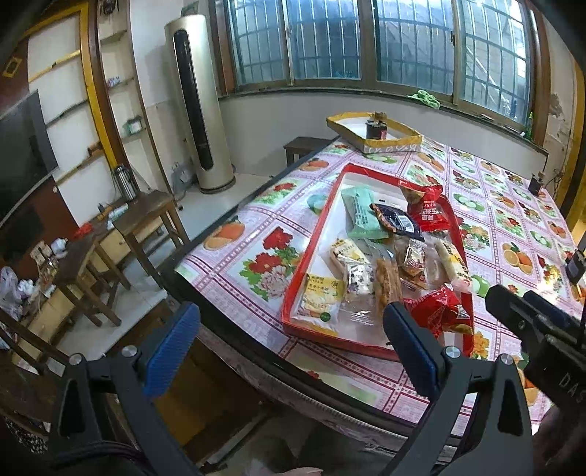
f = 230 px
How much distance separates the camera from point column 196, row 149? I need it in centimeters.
~171.9cm

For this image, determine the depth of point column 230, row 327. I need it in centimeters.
~23.6cm

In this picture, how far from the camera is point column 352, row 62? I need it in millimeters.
~1246mm

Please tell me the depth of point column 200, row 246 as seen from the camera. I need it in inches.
~12.0in

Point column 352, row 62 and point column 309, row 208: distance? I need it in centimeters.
~164.7cm

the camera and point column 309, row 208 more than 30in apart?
No

